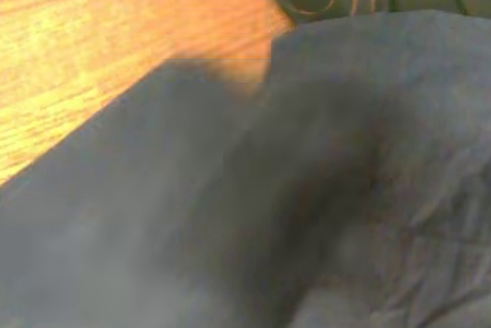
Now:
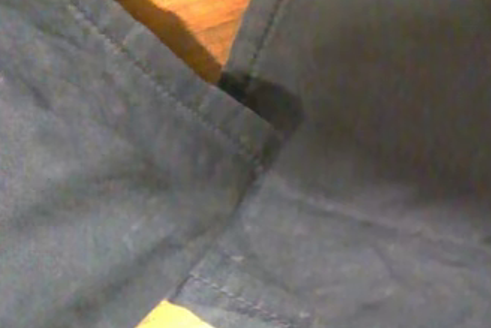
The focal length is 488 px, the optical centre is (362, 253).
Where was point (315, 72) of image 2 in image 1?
[232, 282]
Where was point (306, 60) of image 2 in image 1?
[226, 276]
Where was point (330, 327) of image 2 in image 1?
out of view
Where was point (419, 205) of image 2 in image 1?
out of view
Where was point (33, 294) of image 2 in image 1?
out of view
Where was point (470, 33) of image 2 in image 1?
[331, 247]
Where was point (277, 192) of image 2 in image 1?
out of view
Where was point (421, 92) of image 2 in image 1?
[304, 286]
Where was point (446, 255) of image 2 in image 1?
out of view
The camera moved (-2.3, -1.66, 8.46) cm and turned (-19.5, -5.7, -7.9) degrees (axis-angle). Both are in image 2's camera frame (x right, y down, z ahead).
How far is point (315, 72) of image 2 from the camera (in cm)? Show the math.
Match in image 1: (232, 282)
Lens distortion: small
Without the rotation = (232, 282) rotated by (19.5, 5.7, 7.9) degrees = (287, 98)
Parallax in x = 287 - 315 = -28 px
Pixels from centre = 287 - 362 = -75 px
Depth = (focal length · move right - pixels from centre · move ahead) / parallax = (488 · (-2.3) - (-75) · 8.46) / (-28) = (-1122.4 - (-634.5)) / (-28) = -487.9 / (-28) = 17.4 cm
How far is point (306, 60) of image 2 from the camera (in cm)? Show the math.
Match in image 1: (226, 276)
Lens distortion: small
Without the rotation = (226, 276) rotated by (19.5, 5.7, 7.9) degrees = (282, 91)
Parallax in y = 91 - 60 = 31 px
Pixels from centre = 91 - 253 = -162 px
Depth = (focal length · move down - pixels from centre · move ahead) / parallax = (488 · (-1.66) - (-162) · 8.46) / 31 = (-810.08 - (-1370.52)) / 31 = 560.44 / 31 = 18.1 cm
